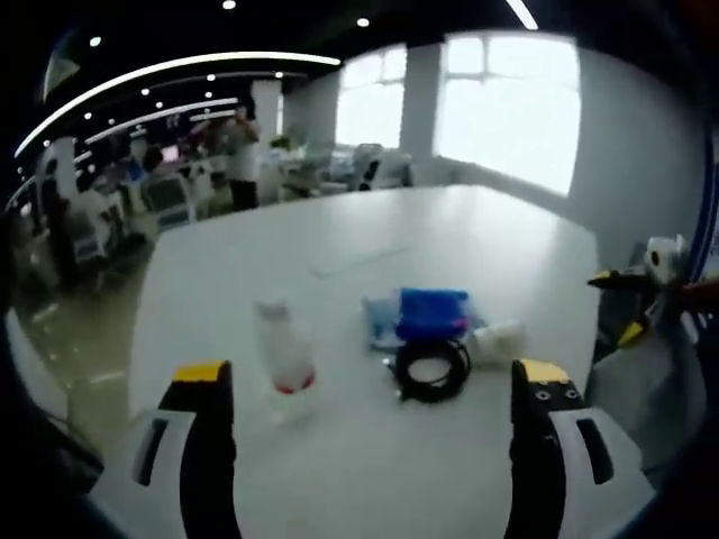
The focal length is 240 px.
Operator: point (411, 236) vs the bottle at (287, 361), which is further away
Tell me briefly.
Robot: point (411, 236)
Operator: point (493, 320) vs point (256, 437), which is further away
Tell me briefly.
Robot: point (493, 320)
Operator: point (228, 328) vs point (371, 225), which is further away
Tell me briefly.
Robot: point (371, 225)
Operator: point (411, 88) vs point (540, 259), which is further away
Tell me briefly.
Robot: point (411, 88)
Operator: In the actual world, point (411, 236) is how far from the bottle at (287, 361)? Tell me briefly.
Robot: Looks like 24.4 inches.
Operator: What's the straight distance from point (540, 259) over to point (371, 225)? Tell me briefly.
Robot: Around 24.3 inches.
